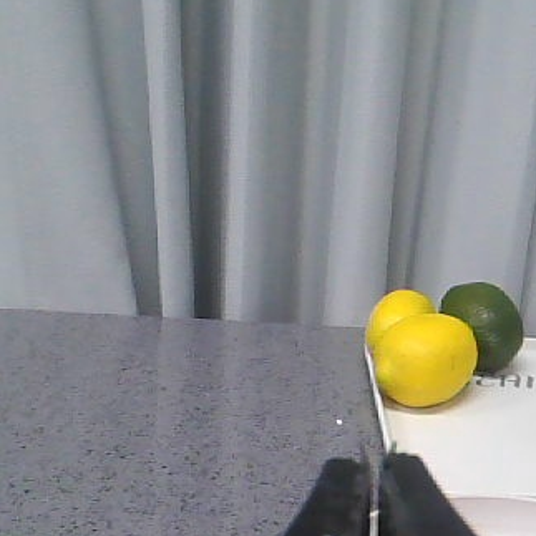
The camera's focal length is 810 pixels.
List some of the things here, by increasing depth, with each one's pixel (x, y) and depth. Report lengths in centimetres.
1. yellow lemon: [422, 360], 54.5 cm
2. yellow lemon: [390, 309], 62.1 cm

